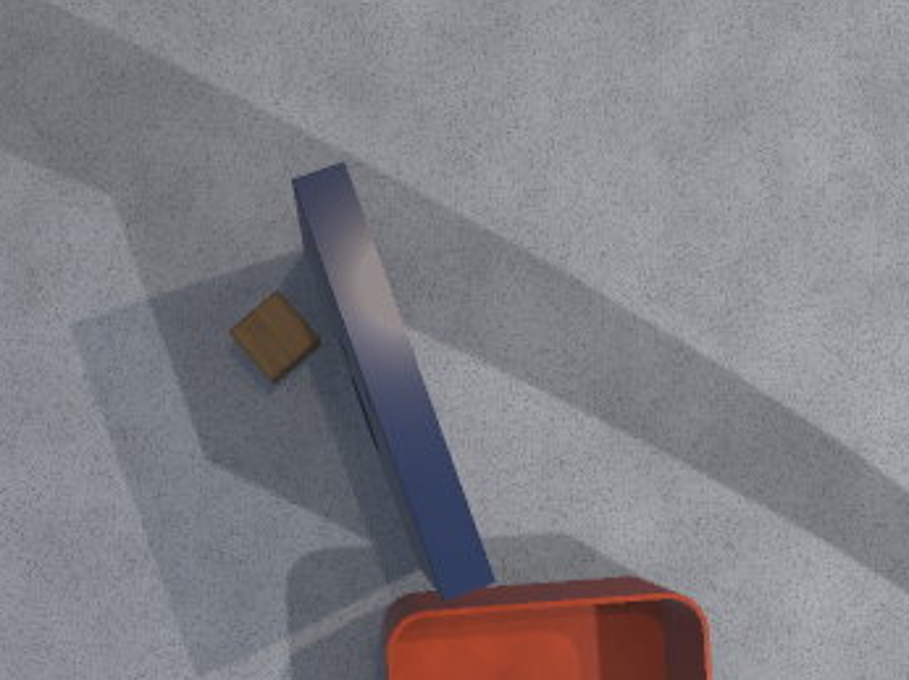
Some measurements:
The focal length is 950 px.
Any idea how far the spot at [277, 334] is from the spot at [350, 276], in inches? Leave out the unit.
4.2

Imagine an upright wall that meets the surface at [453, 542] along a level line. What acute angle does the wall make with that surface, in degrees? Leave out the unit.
90

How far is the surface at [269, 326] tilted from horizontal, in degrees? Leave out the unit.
0

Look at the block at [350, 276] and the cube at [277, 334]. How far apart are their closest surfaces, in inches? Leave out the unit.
0.3

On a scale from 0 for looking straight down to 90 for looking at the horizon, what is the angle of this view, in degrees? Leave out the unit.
10

